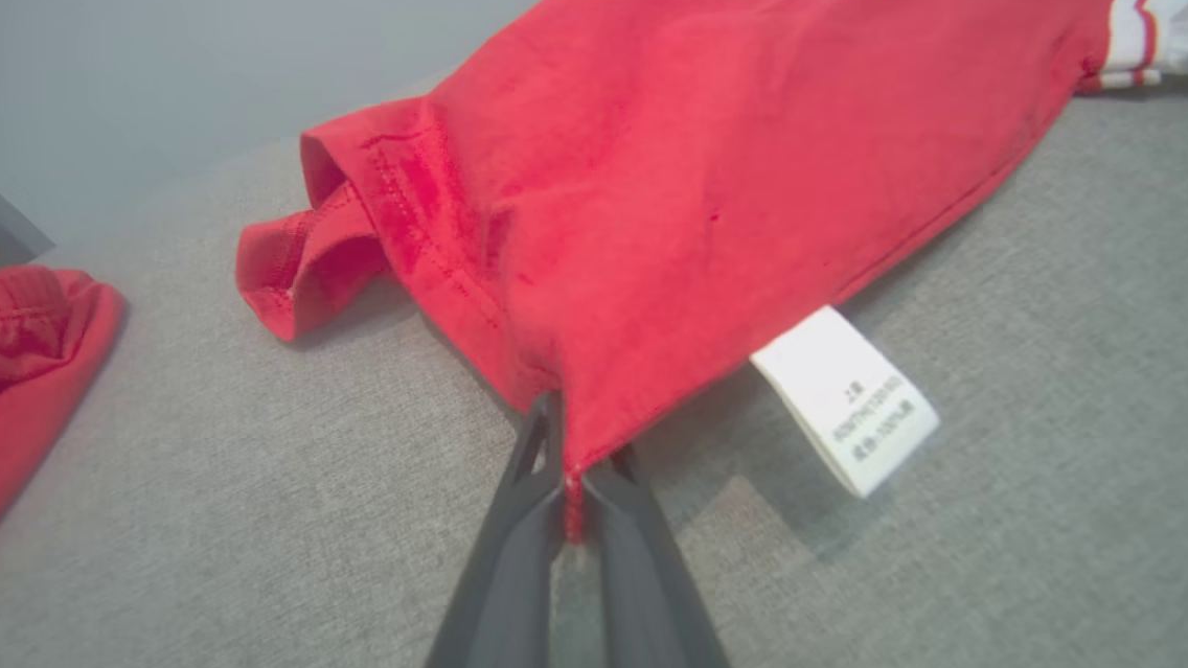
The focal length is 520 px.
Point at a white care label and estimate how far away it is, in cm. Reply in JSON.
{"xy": [890, 412], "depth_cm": 9.4}
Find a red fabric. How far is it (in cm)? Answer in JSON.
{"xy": [2, 373], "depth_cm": 16.8}
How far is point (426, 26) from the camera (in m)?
0.570
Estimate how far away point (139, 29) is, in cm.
46.9
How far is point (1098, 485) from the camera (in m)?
0.114
